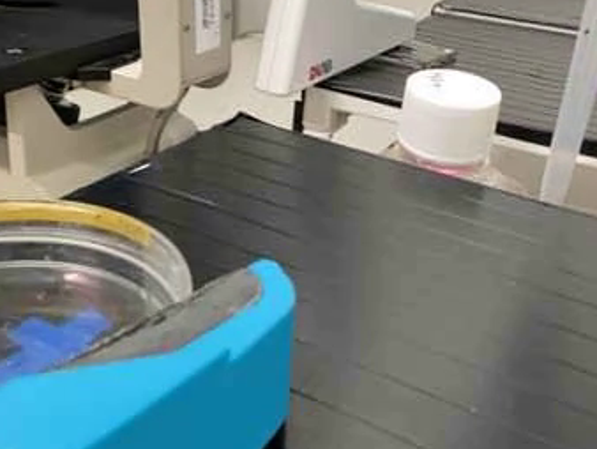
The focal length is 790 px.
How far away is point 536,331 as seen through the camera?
0.674 ft

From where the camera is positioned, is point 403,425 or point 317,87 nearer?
point 403,425

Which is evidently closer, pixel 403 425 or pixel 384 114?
pixel 403 425

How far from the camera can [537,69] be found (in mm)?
476

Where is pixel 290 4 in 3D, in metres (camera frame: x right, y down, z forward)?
(-0.004, -0.099, 0.353)

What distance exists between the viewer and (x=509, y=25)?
587 mm

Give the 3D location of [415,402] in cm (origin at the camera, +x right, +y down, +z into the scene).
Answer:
(2.6, 3.9, 17.8)

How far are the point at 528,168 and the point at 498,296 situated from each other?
163mm

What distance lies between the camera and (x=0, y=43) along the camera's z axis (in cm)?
35.6

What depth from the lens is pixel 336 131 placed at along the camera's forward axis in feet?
1.373

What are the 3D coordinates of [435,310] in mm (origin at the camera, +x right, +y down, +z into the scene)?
(37, 23, 213)

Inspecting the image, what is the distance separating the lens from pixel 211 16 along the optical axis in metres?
0.364

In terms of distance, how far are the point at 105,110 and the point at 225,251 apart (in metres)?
0.215

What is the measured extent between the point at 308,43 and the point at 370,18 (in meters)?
0.074

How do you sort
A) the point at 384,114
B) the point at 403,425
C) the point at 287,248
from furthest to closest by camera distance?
the point at 384,114 → the point at 287,248 → the point at 403,425

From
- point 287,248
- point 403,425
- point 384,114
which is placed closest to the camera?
point 403,425

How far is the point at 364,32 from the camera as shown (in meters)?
0.428

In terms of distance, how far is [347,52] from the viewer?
0.416m

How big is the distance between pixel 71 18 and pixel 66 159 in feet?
0.232

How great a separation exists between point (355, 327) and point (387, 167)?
0.110 meters

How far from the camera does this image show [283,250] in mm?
241

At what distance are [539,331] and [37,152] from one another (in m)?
0.262
